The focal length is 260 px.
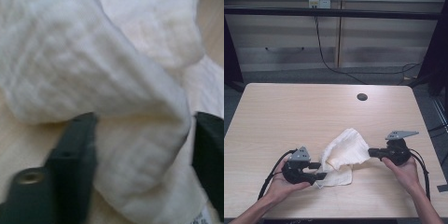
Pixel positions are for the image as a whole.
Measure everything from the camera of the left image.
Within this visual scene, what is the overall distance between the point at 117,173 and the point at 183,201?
30mm

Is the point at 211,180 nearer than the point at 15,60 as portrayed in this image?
Yes

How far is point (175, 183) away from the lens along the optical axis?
10.2 centimetres

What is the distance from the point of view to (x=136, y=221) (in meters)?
0.104

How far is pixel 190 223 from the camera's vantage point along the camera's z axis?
0.111 meters

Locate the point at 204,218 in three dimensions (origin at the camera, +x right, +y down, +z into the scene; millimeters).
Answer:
(41, 47, 112)

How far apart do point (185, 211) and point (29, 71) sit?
8.5 cm

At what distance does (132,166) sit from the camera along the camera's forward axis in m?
0.093

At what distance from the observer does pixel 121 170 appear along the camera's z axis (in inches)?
3.70

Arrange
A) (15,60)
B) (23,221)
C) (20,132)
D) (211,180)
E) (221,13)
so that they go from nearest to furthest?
(23,221) → (211,180) → (15,60) → (20,132) → (221,13)

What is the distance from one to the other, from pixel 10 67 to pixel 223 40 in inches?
6.61

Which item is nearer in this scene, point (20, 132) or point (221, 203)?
point (221, 203)

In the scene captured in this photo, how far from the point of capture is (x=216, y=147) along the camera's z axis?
7.4 centimetres

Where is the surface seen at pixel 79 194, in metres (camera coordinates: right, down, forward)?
(-0.009, 0.023, 0.071)

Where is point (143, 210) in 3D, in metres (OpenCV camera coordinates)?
(0.012, 0.037, 0.095)

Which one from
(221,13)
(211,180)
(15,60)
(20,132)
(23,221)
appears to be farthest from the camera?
(221,13)

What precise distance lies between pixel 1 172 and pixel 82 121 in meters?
0.054

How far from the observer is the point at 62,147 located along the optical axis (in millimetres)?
77

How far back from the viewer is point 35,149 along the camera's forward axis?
0.423 feet

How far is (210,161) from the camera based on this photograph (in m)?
0.077

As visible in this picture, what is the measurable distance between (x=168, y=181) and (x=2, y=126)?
87mm

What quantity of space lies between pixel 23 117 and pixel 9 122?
0.037 feet

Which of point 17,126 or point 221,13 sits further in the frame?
point 221,13
